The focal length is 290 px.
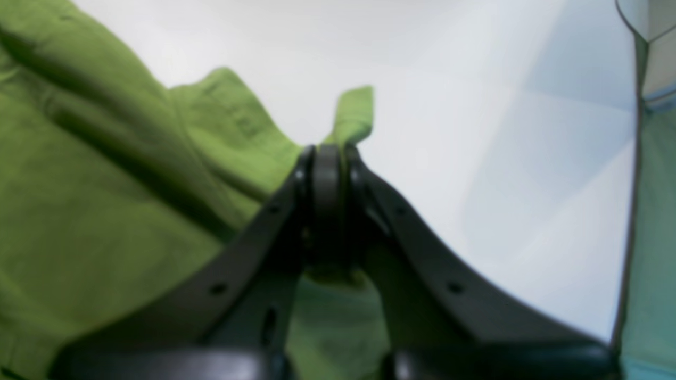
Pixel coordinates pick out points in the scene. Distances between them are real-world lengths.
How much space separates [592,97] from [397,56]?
208mm

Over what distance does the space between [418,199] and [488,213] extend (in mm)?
63

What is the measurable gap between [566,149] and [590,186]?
40 mm

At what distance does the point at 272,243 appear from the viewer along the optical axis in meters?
0.073

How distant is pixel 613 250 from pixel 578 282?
2.07 inches

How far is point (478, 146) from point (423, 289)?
22.2 cm

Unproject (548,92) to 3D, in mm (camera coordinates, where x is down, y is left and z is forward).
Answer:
(-93, -201, 276)

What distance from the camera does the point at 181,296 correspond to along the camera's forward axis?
0.056 m

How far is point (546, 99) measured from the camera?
0.899 ft

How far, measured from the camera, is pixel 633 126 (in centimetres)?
29.5

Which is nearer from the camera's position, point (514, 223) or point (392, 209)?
point (392, 209)

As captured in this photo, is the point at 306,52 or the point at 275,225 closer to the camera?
the point at 275,225

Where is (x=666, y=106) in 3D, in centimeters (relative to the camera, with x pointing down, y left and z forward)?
(-8.5, -33.2, 28.8)

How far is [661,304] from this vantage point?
0.845 ft

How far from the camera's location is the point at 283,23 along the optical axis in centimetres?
23.3

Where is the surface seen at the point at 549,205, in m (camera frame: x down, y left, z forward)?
(0.014, -0.185, 0.253)

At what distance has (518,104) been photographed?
0.871ft

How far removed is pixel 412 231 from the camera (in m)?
0.075

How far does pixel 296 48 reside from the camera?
9.14 inches

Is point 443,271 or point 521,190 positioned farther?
point 521,190

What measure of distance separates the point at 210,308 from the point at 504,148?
268 millimetres
